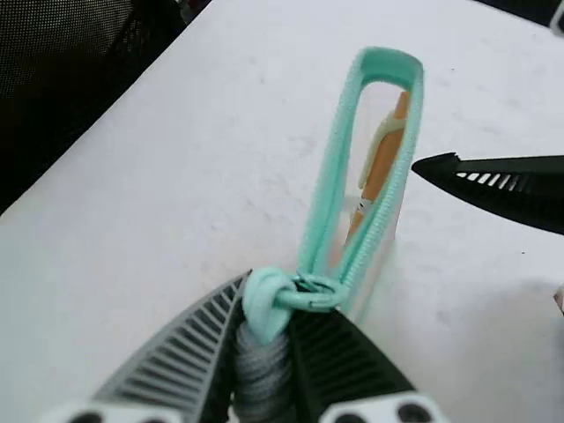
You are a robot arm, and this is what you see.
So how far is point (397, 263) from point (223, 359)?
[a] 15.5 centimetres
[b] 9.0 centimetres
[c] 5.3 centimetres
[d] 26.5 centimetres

[d] 26.5 centimetres

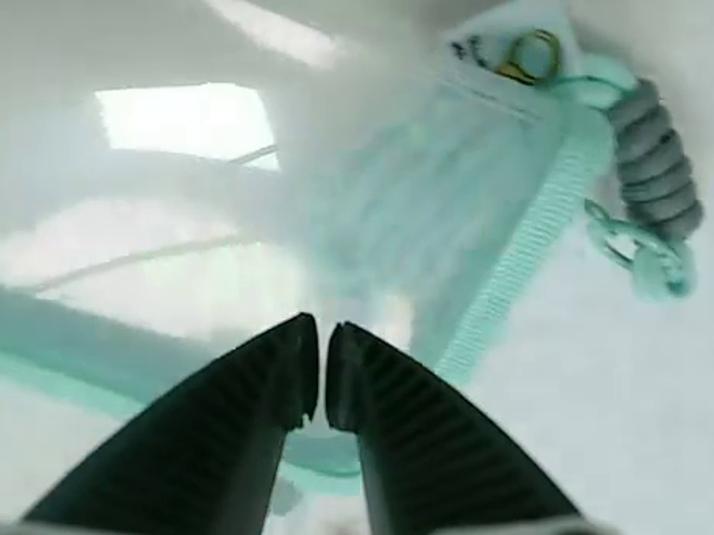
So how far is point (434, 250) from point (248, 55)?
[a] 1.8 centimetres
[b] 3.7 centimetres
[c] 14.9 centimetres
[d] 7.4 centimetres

[d] 7.4 centimetres

